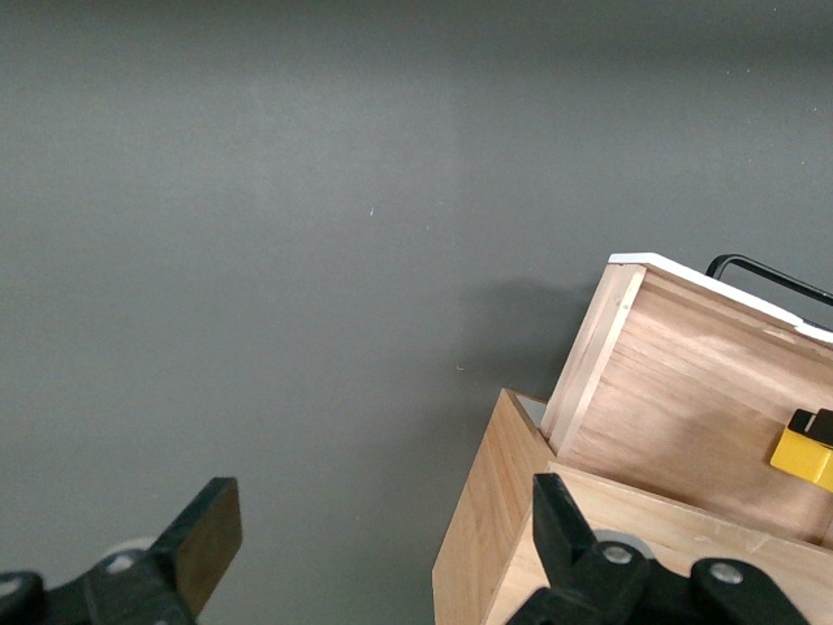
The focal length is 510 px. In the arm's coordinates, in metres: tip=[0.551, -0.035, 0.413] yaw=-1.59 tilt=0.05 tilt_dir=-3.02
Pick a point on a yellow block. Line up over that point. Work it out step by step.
Yellow block: pixel (805, 458)
Going straight down, the gripper lands at: (409, 322)
Error right in the image: about 0.348 m
Error up in the image: about -0.106 m
Image right, in the arm's axes = (cos(yaw), sin(yaw)) = (cos(-1.59), sin(-1.59)) = (-0.019, -1.000)
Image up, in the arm's axes = (-sin(yaw), cos(yaw)) = (1.000, -0.019)
Move = error right * image right + error up * image up = 0.348 * (-0.019, -1.000) + (-0.106) * (1.000, -0.019) = (-0.113, -0.346) m
New position = tip + move = (0.551, -0.035) + (-0.113, -0.346) = (0.438, -0.381) m
Distance to move = sqrt((-0.113)^2 + (-0.346)^2) = 0.364 m
Lined up to begin with (within 0.02 m)? 0.364 >= 0.02, so no
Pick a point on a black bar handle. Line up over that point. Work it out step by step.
Black bar handle: pixel (747, 263)
Going straight down, the gripper lands at: (409, 322)
Error right in the image: about 0.293 m
Error up in the image: about 0.066 m
Image right, in the arm's axes = (cos(yaw), sin(yaw)) = (cos(-1.59), sin(-1.59)) = (-0.019, -1.000)
Image up, in the arm's axes = (-sin(yaw), cos(yaw)) = (1.000, -0.019)
Move = error right * image right + error up * image up = 0.293 * (-0.019, -1.000) + 0.066 * (1.000, -0.019) = (0.060, -0.294) m
New position = tip + move = (0.551, -0.035) + (0.060, -0.294) = (0.611, -0.329) m
Distance to move = sqrt(0.060^2 + (-0.294)^2) = 0.300 m
Lined up to begin with (within 0.02 m)? 0.300 >= 0.02, so no
